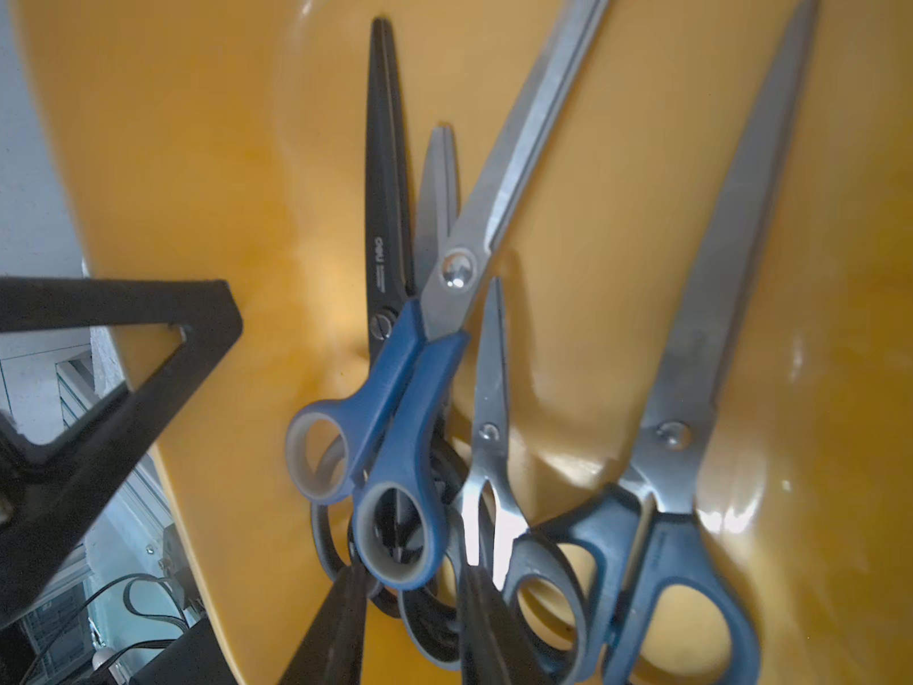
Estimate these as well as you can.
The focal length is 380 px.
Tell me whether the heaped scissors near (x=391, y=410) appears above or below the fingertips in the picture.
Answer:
Above.
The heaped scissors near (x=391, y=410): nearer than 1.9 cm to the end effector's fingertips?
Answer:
No.
